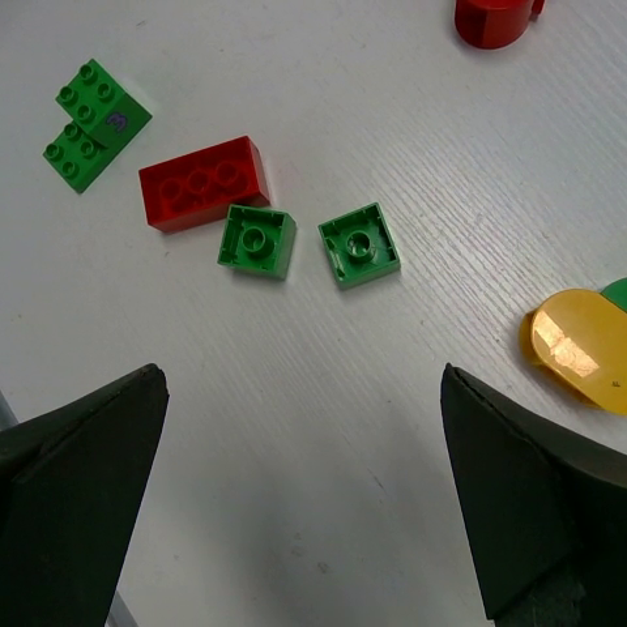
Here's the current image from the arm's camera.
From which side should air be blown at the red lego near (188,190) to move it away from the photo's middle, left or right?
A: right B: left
A
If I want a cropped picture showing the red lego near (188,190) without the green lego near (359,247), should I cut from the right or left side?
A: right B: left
A
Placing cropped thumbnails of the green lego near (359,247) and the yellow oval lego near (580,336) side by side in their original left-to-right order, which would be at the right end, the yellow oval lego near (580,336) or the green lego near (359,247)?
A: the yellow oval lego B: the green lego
A
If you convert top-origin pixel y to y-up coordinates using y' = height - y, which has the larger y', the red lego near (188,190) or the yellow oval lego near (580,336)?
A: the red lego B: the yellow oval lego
A
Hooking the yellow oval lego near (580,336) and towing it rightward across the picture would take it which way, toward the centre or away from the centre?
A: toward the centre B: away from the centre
B
